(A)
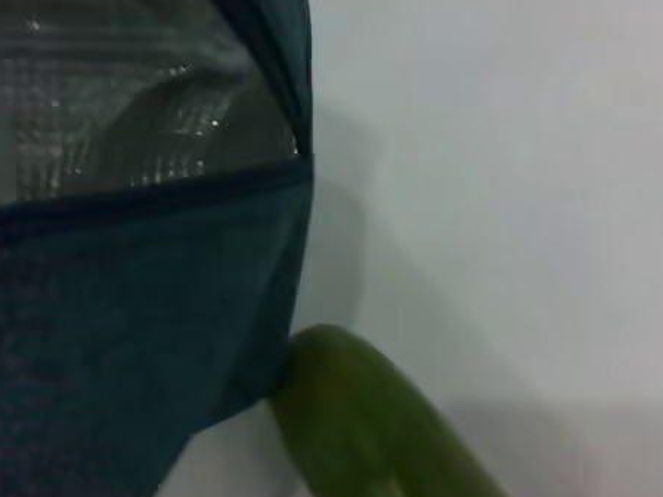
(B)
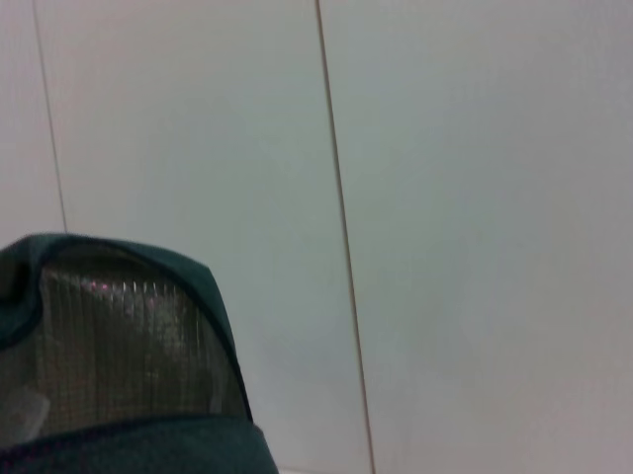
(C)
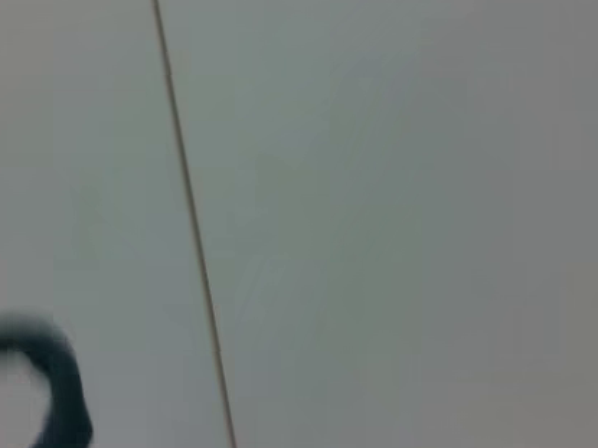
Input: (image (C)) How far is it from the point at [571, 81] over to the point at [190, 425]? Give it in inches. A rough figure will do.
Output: 11 inches
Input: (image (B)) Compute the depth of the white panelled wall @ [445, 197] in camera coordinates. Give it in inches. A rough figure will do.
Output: 17 inches
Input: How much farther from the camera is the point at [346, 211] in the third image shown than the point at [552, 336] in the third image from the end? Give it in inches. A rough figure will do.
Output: 6 inches
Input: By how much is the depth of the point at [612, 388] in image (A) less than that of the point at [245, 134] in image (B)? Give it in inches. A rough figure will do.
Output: 8 inches
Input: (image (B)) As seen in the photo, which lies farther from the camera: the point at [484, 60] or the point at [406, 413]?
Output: the point at [406, 413]
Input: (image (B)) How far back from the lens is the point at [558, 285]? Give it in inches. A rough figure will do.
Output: 15 inches
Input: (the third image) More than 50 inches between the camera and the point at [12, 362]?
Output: no
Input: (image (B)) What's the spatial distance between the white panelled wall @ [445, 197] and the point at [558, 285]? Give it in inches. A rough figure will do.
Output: 4 inches
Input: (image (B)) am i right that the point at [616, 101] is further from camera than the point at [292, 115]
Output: no
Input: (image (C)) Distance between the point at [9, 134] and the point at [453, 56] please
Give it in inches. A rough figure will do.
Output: 12 inches
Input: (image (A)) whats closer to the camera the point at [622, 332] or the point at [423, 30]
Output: the point at [622, 332]
